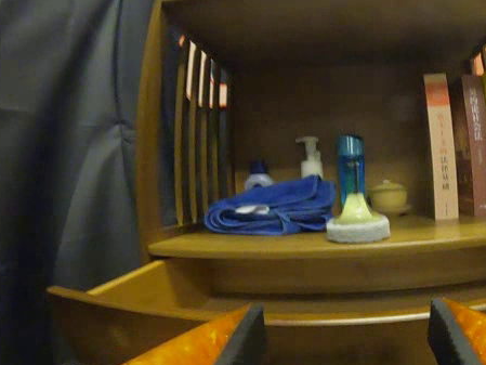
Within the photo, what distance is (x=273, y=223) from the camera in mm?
563

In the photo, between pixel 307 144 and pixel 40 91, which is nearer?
pixel 307 144

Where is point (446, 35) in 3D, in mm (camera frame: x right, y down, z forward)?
(403, -357, 586)

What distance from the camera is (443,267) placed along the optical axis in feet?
1.75

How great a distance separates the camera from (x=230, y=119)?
0.89 metres

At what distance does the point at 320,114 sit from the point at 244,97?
0.20 meters

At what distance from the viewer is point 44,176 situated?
106.7 cm

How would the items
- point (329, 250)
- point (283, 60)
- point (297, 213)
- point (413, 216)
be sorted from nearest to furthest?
point (329, 250), point (297, 213), point (413, 216), point (283, 60)

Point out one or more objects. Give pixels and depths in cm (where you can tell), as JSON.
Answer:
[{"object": "blue cloth", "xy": [274, 206], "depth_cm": 58.1}, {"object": "counter", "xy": [460, 232]}, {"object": "drawer", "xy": [362, 328], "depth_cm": 19.6}]

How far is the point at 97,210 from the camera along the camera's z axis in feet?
4.04

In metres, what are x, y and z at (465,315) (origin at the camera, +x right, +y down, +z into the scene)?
(0.085, 0.064, 0.113)

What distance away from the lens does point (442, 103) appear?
1.840ft

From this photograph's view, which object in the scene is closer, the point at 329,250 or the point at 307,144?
the point at 329,250

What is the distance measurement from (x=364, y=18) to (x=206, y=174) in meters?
0.46

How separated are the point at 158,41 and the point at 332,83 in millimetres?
477

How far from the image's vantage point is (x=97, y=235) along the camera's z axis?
121.9 cm

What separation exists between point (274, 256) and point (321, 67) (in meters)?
0.62

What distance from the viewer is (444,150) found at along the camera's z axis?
1.833 feet
